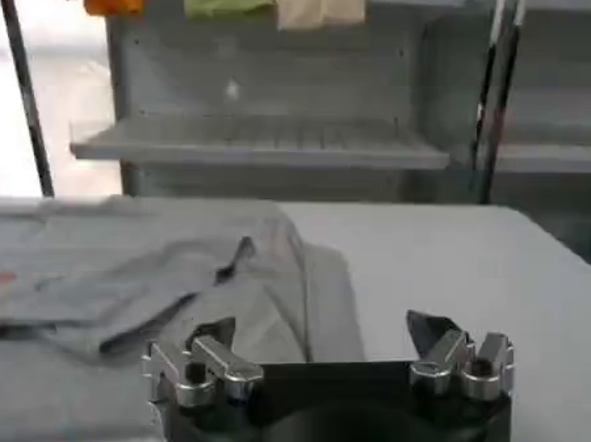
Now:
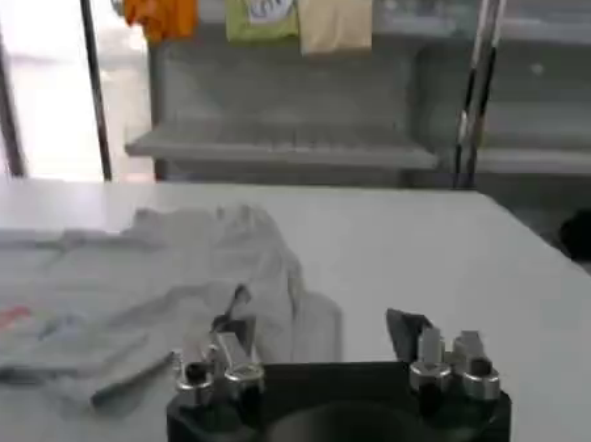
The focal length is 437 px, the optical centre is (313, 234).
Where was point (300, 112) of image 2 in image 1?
[287, 104]
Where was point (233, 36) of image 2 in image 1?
[192, 9]
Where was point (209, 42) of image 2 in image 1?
[179, 24]
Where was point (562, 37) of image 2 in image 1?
out of view
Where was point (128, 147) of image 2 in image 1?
[74, 147]
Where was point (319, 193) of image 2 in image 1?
[281, 212]
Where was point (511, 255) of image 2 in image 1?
[579, 325]
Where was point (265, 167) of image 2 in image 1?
[248, 168]
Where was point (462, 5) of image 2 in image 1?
out of view
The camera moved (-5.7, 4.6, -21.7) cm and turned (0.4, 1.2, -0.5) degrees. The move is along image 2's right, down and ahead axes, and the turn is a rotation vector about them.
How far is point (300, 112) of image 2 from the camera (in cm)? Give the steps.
Match in image 1: (287, 104)
Lens distortion: small
Without the rotation = (287, 104) rotated by (-0.4, -1.2, 0.5) degrees = (279, 107)
Shift in x = 279 - 300 = -21 px
Pixels from centre = 279 - 313 = -34 px
Depth = (focal length * move right - pixels from centre * move ahead) / shift = (437 * (-5.7) - (-34) * (-21.7)) / (-21) = (-2490.9 - 737.8) / (-21) = -3228.7 / (-21) = 153.7 cm
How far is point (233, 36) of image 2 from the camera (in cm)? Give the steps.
Match in image 1: (192, 9)
Lens distortion: small
Without the rotation = (192, 9) rotated by (-0.4, -1.2, 0.5) degrees = (185, 10)
Shift in x = 185 - 233 = -48 px
Pixels from centre = 185 - 313 = -128 px
Depth = (focal length * move right - pixels from centre * move ahead) / shift = (437 * (-5.7) - (-128) * (-21.7)) / (-48) = (-2490.9 - 2777.6) / (-48) = -5268.5 / (-48) = 109.8 cm
